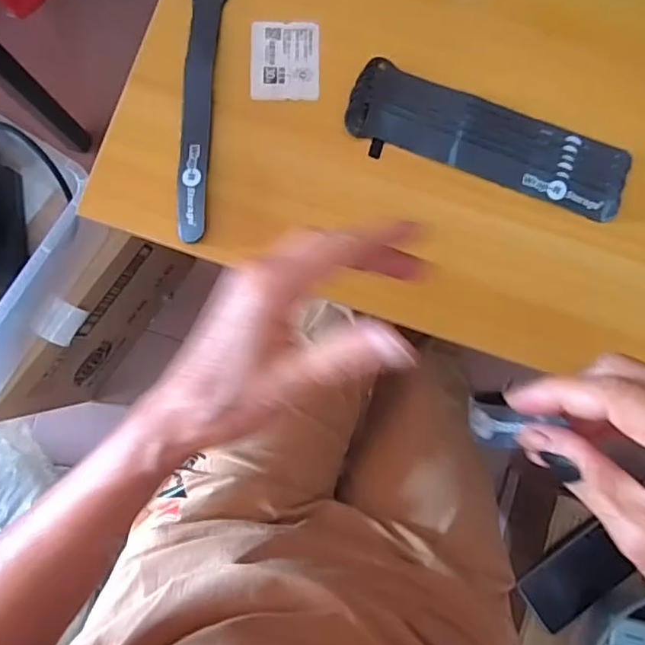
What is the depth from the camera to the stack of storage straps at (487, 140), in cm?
39.1
